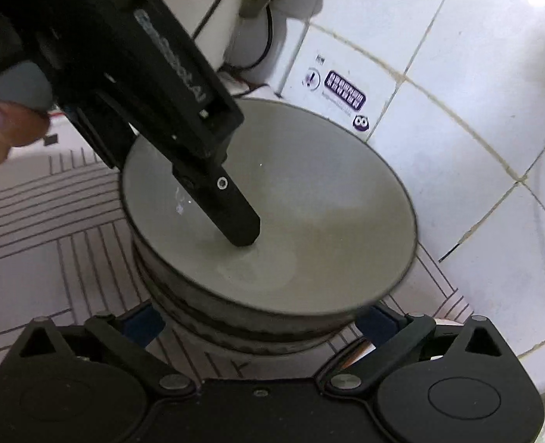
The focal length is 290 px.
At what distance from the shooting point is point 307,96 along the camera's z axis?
34.5 cm

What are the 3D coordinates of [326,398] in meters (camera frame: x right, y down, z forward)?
(0.012, 0.037, 0.052)

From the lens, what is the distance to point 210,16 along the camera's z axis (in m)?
0.24

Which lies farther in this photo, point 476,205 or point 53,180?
point 476,205

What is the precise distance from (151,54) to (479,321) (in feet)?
0.41

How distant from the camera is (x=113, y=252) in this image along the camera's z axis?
165 millimetres

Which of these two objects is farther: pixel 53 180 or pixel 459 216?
pixel 459 216

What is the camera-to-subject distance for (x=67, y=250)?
0.504 feet

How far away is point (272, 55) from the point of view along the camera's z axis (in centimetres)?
36.7

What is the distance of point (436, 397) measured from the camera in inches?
1.79

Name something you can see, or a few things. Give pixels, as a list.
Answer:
- top bowl (302,204)

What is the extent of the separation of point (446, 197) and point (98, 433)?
0.30m

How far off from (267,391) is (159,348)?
4.25 inches

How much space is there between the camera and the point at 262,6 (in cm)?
29.8

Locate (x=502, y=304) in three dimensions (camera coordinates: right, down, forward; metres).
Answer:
(0.228, 0.079, 0.211)

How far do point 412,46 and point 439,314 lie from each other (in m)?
0.25

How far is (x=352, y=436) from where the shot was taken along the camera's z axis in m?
0.04

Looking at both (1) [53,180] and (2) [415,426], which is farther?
(1) [53,180]
